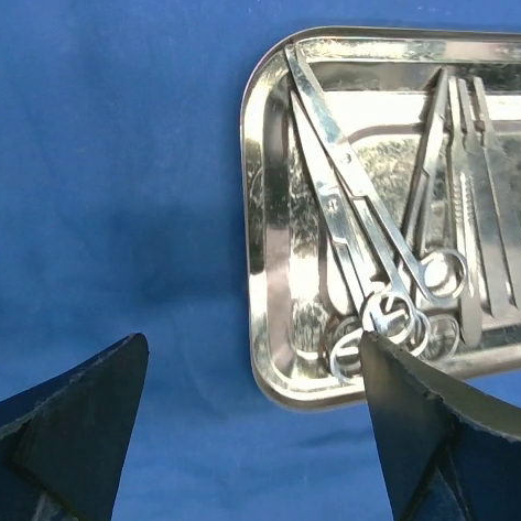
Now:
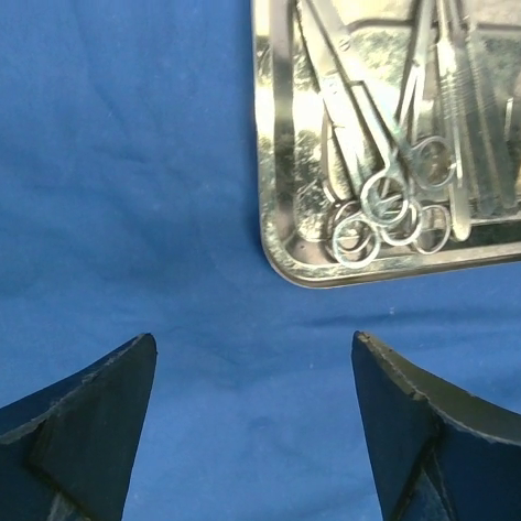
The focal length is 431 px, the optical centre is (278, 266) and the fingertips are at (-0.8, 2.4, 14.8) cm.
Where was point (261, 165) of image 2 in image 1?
[252, 283]
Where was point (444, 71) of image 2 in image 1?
[457, 176]
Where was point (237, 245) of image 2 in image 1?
[224, 368]
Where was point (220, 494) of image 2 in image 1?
out of view
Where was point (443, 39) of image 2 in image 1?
[456, 143]
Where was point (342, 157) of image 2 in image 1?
[342, 273]
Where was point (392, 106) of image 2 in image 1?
[399, 217]
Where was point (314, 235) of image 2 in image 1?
[310, 350]
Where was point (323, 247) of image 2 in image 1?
[319, 365]
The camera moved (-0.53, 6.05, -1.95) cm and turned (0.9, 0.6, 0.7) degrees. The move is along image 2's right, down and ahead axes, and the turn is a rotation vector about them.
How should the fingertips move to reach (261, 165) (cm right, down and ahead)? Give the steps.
Match in image 1: (252, 283)
Lens distortion: small
With the camera's turn undone = (252, 283) rotated by (-0.9, -0.6, -0.7) degrees = (248, 290)
Parallax in y = 290 - 165 = 125 px
Pixels from centre = 290 - 266 = 24 px
Depth = (focal length * move down - pixels from centre * move ahead) / parallax = (431 * 6.05 - 24 * (-1.95)) / 125 = (2607.55 - (-46.8)) / 125 = 2654.35 / 125 = 21.2 cm
Right of the camera = (x - centre x) * depth / focal length = (261 - 278) * 21.2 / 431 = -0.8 cm
Down from the camera = (y - centre y) * depth / focal length = (165 - 266) * 21.2 / 431 = -5.0 cm
From the fingertips = (right, down, depth) - fingertips = (-0.8, -5.0, 21.2) - (-0.8, 2.4, 14.8) = (0.0, -7.4, 6.4) cm
Would the fingertips close on that exact spot? no
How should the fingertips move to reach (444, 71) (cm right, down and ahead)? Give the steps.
Match in image 1: (457, 176)
Lens distortion: small
With the camera's turn undone = (457, 176) rotated by (-0.9, -0.6, -0.7) degrees = (450, 181)
Parallax in y = 181 - 71 = 110 px
Pixels from centre = 181 - 266 = -85 px
Depth = (focal length * move down - pixels from centre * move ahead) / parallax = (431 * 6.05 - (-85) * (-1.95)) / 110 = (2607.55 - 165.75) / 110 = 2441.8 / 110 = 22.2 cm
Right of the camera ~ 8.7 cm
Down from the camera ~ -10.2 cm
From the fingertips = (right, down, depth) - fingertips = (8.7, -10.2, 22.2) - (-0.8, 2.4, 14.8) = (9.5, -12.6, 7.4) cm
Would the fingertips close on that exact spot? no
